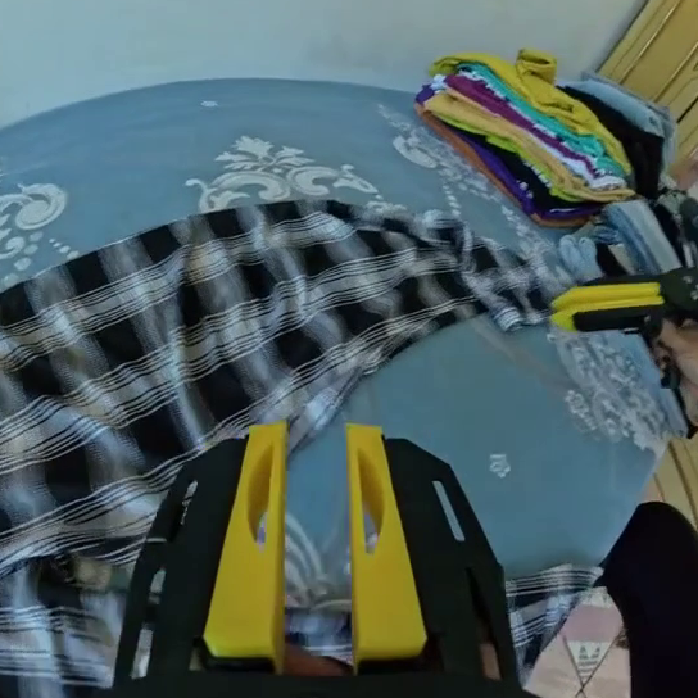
<question>Where in the image can you see a blue patterned bed?</question>
<answer><490, 417></answer>
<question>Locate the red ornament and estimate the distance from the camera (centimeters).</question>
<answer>Red ornament not visible.</answer>
<question>is the spot at <619, 362> closer than 100cm to the camera
(Y/N)</question>
<answer>Y.</answer>
